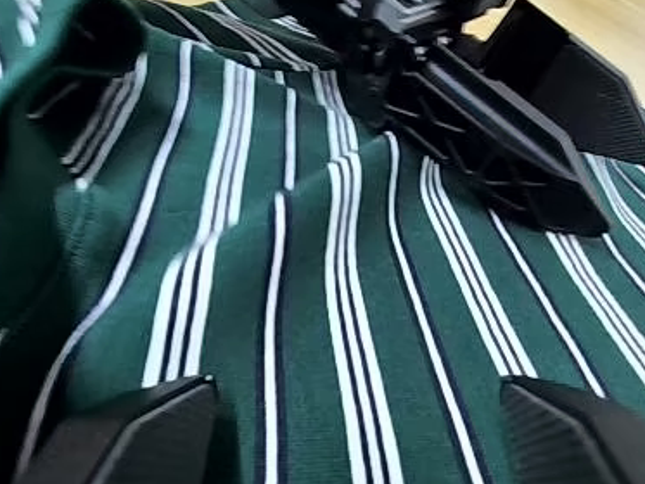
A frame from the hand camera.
true distance point (628, 94) to point (351, 367): 16 cm
point (313, 192) vs point (523, 372) depth delta: 3 cm
point (140, 251) depth: 13 cm
distance point (140, 251) to point (87, 355): 3 cm
straight-line distance point (523, 372) to point (313, 192): 8 cm
closer: point (87, 355) or point (628, 94): point (87, 355)
